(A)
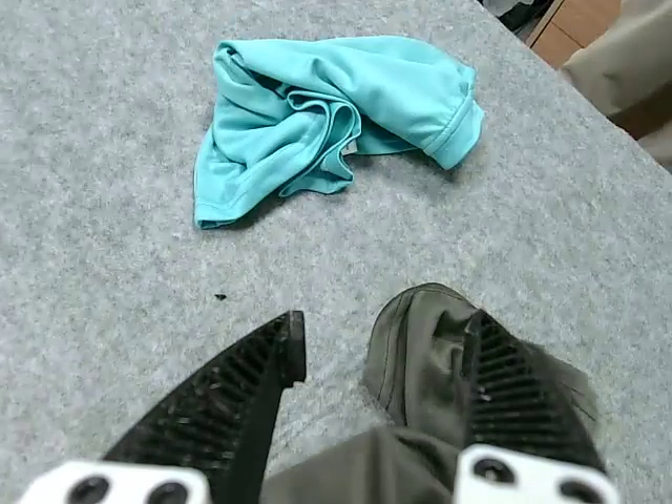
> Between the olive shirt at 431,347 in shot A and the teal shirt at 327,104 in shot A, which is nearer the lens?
olive shirt
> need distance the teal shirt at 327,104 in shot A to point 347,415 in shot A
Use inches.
7.5
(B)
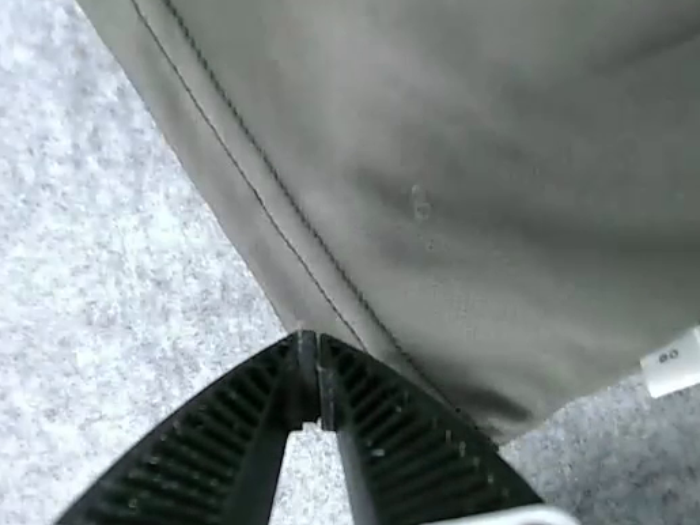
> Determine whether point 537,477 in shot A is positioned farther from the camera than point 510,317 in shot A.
nope
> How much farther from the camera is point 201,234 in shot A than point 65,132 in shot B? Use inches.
5.6
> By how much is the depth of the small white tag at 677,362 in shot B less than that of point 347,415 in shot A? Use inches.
4.5
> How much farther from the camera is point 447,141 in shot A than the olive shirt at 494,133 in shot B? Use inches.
6.9
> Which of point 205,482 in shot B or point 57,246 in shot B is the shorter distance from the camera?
point 205,482 in shot B
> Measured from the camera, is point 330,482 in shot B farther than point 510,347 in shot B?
yep
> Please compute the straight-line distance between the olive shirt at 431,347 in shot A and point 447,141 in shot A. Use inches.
5.5
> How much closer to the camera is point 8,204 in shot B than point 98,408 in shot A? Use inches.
3.3
